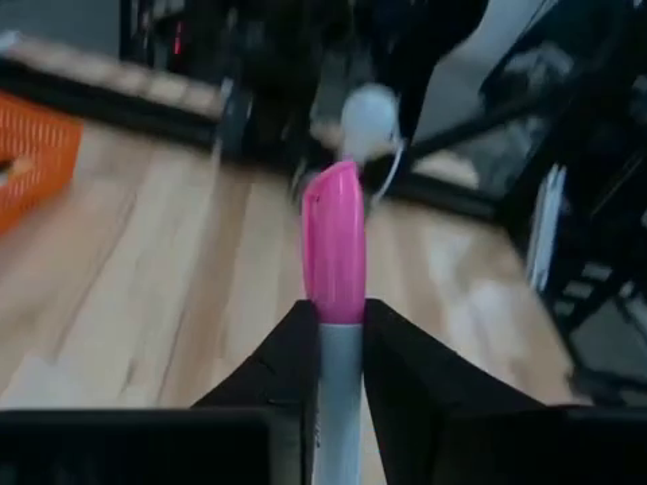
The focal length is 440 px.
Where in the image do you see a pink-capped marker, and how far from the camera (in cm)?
(332, 249), 10.0 cm

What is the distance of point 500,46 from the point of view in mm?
4023

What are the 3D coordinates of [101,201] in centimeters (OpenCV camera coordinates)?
(-22.6, -4.2, 43.2)

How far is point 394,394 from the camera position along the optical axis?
7.9cm

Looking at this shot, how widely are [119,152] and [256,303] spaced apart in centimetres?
26.1

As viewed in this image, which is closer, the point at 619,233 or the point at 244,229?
the point at 244,229

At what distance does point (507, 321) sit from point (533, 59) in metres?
2.205

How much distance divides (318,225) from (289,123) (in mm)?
465

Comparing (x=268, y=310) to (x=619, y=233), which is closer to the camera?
(x=268, y=310)

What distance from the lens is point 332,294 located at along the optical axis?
0.328ft

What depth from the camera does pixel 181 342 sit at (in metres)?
0.343

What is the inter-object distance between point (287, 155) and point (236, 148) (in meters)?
0.066

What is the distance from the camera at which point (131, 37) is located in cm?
217.9

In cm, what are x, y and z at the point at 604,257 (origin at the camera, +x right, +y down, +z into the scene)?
(42.1, 2.3, 67.2)

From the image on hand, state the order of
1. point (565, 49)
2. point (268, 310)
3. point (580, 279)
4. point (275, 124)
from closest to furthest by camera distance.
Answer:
point (268, 310) < point (275, 124) < point (580, 279) < point (565, 49)

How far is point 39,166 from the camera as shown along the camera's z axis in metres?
0.371

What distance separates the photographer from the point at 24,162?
0.435 metres

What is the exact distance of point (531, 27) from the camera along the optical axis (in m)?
2.267
